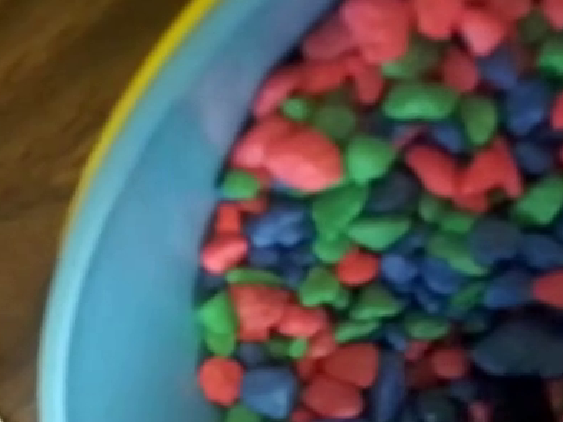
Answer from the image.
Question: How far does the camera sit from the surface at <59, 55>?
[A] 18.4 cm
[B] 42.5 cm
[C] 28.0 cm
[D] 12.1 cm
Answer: [A]

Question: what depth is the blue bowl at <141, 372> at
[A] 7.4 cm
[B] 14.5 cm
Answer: [B]

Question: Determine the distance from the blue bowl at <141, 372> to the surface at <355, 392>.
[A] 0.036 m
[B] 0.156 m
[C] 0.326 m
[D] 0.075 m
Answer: [A]

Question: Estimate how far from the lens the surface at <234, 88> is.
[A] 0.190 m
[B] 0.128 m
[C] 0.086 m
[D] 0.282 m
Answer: [B]

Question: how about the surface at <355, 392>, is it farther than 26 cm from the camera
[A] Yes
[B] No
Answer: [B]

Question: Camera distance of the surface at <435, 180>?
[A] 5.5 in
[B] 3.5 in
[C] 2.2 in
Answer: [A]

